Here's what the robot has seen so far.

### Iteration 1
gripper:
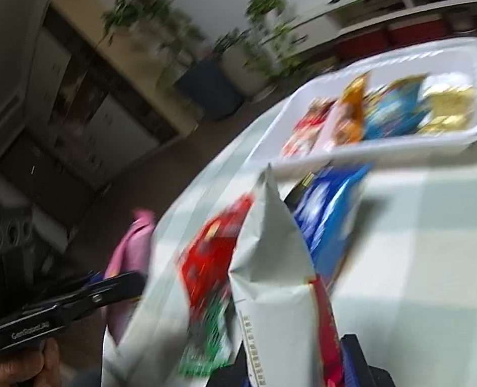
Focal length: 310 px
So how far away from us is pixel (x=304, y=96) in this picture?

45.0 centimeters

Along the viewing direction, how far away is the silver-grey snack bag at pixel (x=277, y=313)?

8.5 centimeters

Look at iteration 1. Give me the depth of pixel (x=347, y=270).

20.2 centimeters


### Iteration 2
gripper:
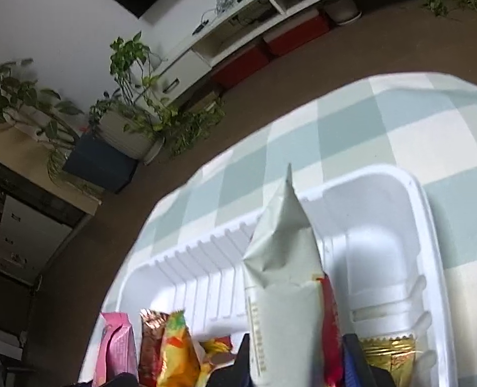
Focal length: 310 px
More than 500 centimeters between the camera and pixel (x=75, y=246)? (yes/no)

no

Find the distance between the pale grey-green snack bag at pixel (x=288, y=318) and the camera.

9.4 centimeters

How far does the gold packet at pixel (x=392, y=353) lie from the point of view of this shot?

10.6 centimeters

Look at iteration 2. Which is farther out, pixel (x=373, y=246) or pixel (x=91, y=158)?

pixel (x=91, y=158)

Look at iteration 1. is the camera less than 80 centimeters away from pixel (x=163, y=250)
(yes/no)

yes

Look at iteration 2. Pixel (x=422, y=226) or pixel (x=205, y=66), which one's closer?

pixel (x=422, y=226)

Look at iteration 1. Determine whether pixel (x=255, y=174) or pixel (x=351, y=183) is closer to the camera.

pixel (x=351, y=183)

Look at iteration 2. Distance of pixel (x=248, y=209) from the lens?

24.9 centimeters

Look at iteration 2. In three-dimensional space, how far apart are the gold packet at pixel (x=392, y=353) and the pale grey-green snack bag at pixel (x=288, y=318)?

5.7 centimeters

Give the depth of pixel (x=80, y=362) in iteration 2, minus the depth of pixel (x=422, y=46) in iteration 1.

121.4 centimeters

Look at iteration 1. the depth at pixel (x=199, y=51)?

230.8 centimeters

